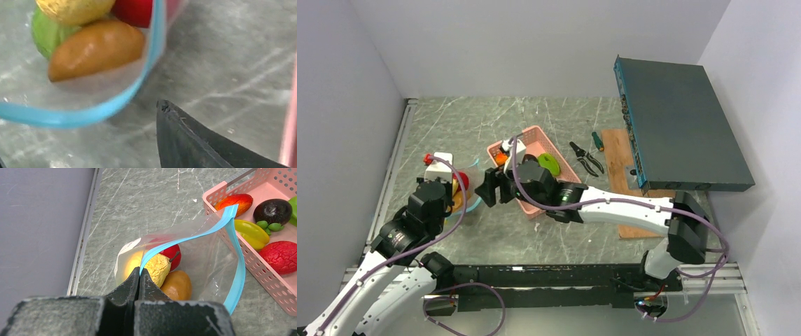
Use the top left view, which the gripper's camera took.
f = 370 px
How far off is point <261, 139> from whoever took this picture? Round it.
35 cm or so.
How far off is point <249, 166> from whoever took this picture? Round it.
9 cm or so.
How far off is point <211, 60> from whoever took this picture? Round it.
38 cm or so.
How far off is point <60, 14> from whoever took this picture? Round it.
28 cm or so.
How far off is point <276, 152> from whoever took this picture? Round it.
34 cm or so.
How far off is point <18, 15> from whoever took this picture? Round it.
48 cm or so.
